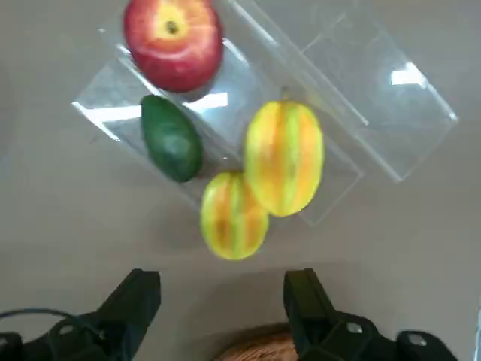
The length of the green fruit is about 0.096 metres.
Of the red apple and the green fruit, the one farther from the camera is the green fruit.
The physical width of the green fruit comes out to 0.054 metres.
